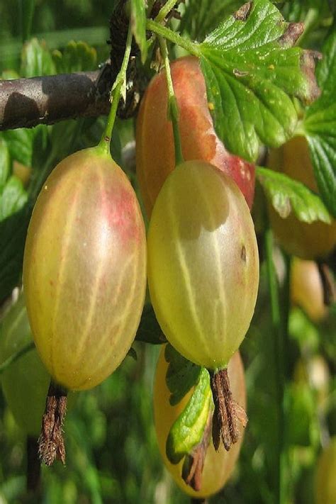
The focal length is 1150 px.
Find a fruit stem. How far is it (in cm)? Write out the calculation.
Position in the image: (116, 95)
Edges: (103, 150), (130, 24)
Span in pixels = √((130 - 103)² + (150 - 24)²) = 129 px
Real span ≈ 1.4 cm
Distance = focal length · real span / span in pixels = 1150 · 1.4 / 129 = 12.5 cm
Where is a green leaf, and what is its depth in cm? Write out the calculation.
Position in the image: (191, 421)
Edges: (172, 463), (208, 373)
Span in pixels = √((208 - 172)² + (463 - 373)²) = 97 px
Real span ≈ 1.1 cm
Distance = focal length · real span / span in pixels = 1150 · 1.1 / 97 = 13.0 cm
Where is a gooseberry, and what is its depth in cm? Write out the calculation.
Position in the image: (85, 270)
Edges: (81, 389), (89, 149)
Span in pixels = √((89 - 81)² + (389 - 149)²) = 240 px
Real span ≈ 2.4 cm
Distance = focal length · real span / span in pixels = 1150 · 2.4 / 240 = 11.5 cm
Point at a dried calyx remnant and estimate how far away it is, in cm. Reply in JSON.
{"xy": [53, 426], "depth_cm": 11.6}
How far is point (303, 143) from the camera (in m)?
0.164
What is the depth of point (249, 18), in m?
0.128
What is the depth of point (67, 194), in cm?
11.8
